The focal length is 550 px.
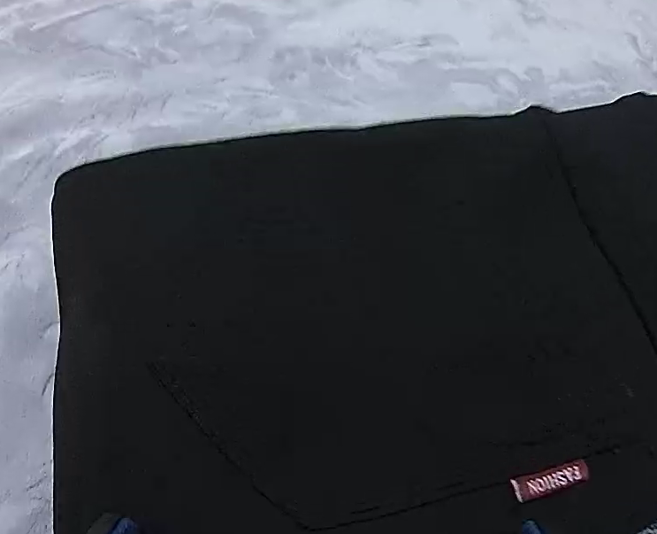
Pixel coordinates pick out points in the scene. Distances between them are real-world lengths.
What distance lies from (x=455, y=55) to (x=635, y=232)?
0.208 metres

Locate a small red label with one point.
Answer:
[550,480]

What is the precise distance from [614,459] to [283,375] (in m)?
0.090

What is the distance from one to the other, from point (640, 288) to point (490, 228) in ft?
0.179

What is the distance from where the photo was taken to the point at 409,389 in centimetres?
13.3

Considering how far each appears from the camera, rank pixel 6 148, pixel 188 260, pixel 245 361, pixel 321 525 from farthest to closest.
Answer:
pixel 6 148 > pixel 188 260 > pixel 245 361 > pixel 321 525

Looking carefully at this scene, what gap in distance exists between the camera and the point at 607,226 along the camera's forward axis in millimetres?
175

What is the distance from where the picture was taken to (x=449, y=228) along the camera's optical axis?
168 mm

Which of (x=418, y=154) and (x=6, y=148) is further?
(x=6, y=148)

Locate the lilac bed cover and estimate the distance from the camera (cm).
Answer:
[233,15], 34.0 cm

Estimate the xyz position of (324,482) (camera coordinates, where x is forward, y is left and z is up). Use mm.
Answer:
(116, 1, -48)

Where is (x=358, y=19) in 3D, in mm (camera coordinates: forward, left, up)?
(354, -21, 174)

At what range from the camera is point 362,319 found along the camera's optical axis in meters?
0.145

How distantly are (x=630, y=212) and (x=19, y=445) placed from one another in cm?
23.2

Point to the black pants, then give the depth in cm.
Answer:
[411,317], 14.6 cm

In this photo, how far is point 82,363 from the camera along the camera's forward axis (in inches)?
5.45

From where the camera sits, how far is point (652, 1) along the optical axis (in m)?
0.531

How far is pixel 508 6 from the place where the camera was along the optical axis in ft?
1.362

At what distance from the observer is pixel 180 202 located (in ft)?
0.564

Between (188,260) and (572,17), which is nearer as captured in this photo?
(188,260)
